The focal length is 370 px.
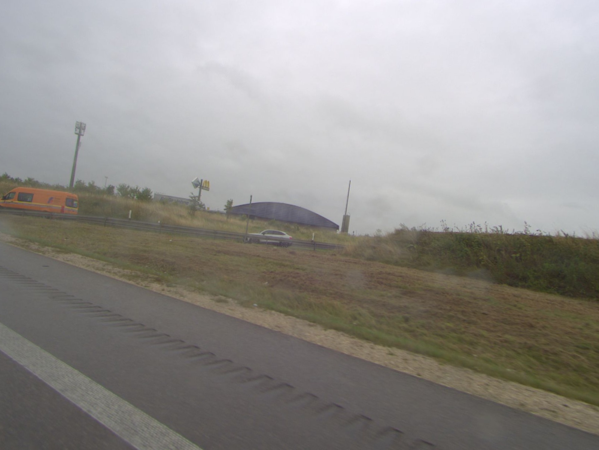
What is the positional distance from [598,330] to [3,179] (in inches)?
2941

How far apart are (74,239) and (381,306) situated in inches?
593

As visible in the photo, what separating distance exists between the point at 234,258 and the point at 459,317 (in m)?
9.77

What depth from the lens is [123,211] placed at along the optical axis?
140 feet

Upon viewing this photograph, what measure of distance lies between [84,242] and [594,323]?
18.7 meters

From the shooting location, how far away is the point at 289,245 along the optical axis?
33309 millimetres

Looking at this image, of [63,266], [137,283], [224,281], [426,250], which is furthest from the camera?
[426,250]

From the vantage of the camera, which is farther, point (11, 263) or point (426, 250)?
point (426, 250)

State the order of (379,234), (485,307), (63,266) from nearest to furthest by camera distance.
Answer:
(63,266) < (485,307) < (379,234)

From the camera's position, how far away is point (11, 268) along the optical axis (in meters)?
7.80

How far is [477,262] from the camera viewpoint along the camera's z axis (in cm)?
2155

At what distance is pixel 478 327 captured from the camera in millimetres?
7949

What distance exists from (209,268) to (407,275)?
8.90m

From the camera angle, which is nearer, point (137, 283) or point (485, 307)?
point (137, 283)

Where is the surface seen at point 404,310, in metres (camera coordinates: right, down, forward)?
(2.61, 2.03, 9.00)

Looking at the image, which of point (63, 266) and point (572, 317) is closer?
point (63, 266)

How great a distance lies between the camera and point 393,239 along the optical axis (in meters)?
26.4

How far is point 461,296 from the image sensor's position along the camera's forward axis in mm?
11740

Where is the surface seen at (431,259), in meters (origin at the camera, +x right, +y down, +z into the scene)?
(8.36, 2.10, 23.10)

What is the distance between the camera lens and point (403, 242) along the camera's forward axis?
25.8 metres

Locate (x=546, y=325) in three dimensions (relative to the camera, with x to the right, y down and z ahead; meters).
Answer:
(5.59, 2.19, 8.10)

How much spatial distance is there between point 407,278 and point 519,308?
5.46 metres

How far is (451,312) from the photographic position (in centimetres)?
889
